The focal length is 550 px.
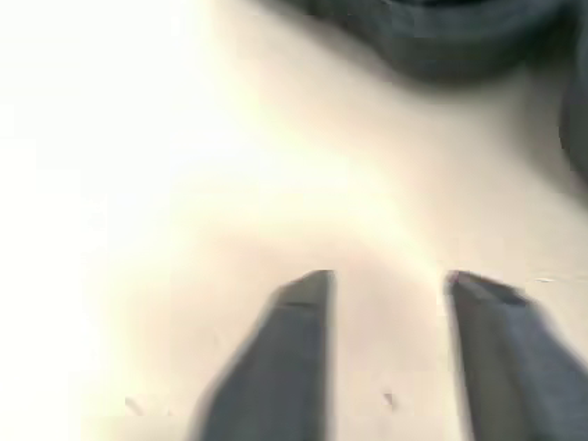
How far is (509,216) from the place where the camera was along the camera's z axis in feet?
0.438

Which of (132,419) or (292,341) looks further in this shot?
(132,419)

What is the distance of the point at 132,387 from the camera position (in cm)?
13.5

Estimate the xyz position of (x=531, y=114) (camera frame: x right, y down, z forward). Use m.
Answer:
(0.065, -0.029, 0.148)

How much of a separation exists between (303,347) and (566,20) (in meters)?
0.112

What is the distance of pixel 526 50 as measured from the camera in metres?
0.141

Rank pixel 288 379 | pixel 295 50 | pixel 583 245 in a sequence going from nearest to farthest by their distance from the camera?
pixel 288 379
pixel 583 245
pixel 295 50

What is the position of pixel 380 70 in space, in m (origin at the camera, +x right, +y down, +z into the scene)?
(0.025, -0.044, 0.161)

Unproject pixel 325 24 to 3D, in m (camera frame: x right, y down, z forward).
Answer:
(0.010, -0.060, 0.171)

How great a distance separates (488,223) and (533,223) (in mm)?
11

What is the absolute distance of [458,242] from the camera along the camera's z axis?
13.2cm

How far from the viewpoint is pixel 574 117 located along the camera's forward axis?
0.125 m

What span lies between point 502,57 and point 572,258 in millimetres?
54

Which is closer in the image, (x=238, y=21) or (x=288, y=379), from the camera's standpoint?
(x=288, y=379)

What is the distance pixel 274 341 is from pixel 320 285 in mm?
18

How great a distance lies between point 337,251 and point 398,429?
55mm

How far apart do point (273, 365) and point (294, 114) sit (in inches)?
4.05

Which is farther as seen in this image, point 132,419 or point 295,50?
point 295,50

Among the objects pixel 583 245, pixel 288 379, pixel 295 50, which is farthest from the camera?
pixel 295 50

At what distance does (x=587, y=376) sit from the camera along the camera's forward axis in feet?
0.202

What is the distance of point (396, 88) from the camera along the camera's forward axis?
0.157 metres

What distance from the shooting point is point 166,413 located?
13.0 cm

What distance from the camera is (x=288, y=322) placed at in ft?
0.244
